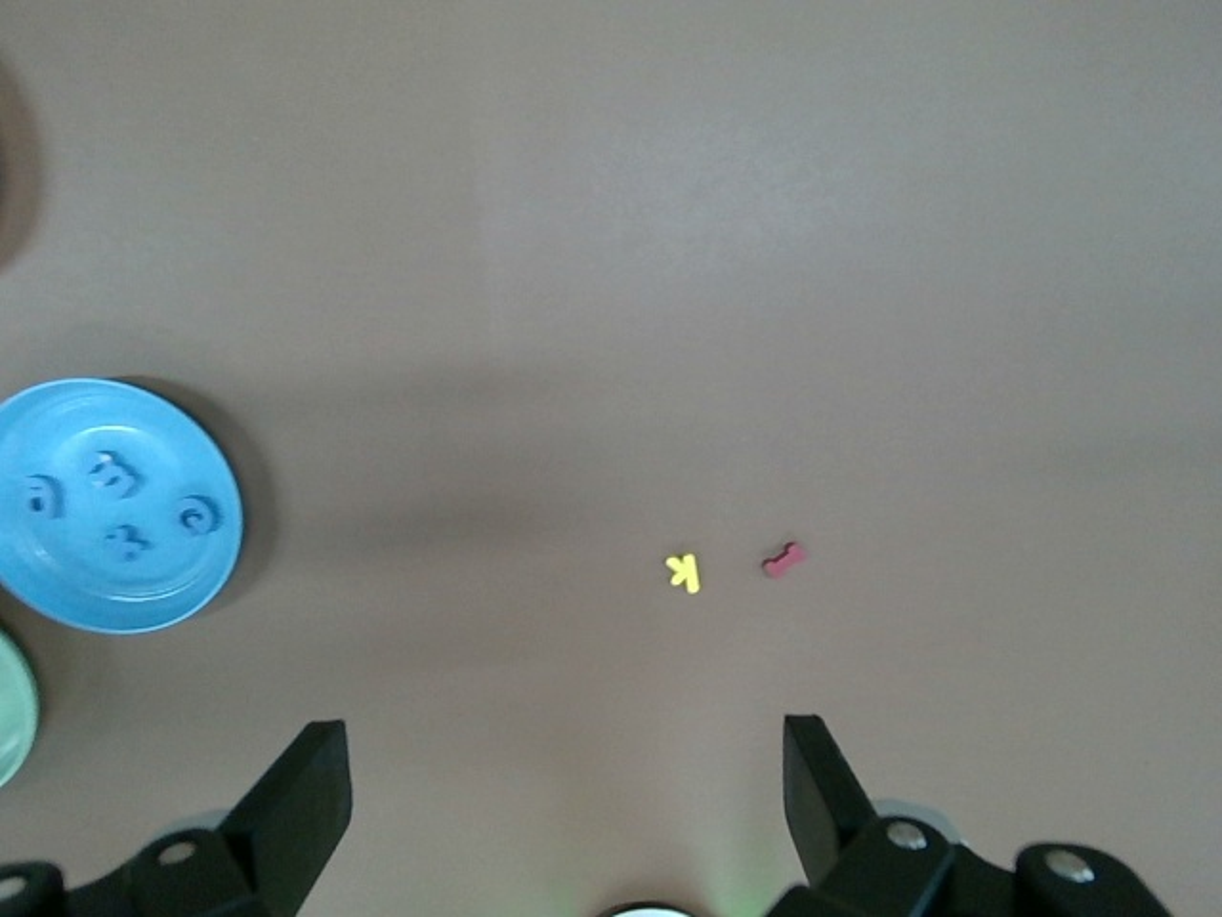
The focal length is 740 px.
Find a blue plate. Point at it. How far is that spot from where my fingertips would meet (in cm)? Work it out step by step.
Where the fingertips would meet: at (566, 730), depth ≈ 16.4 cm
Blue plate: at (121, 501), depth ≈ 56.2 cm
Forward = object depth - fingertip depth = 56.2 - 16.4 = 39.8 cm
Right of the fingertips ≈ -36.8 cm
Down from the fingertips ≈ -2.9 cm
Distance = sqrt(forward^2 + right^2 + down^2) = sqrt(39.8^2 + (-36.8)^2 + (-2.9)^2) = 54.3 cm
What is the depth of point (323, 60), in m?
0.50
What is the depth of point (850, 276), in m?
0.55
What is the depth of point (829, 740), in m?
0.13
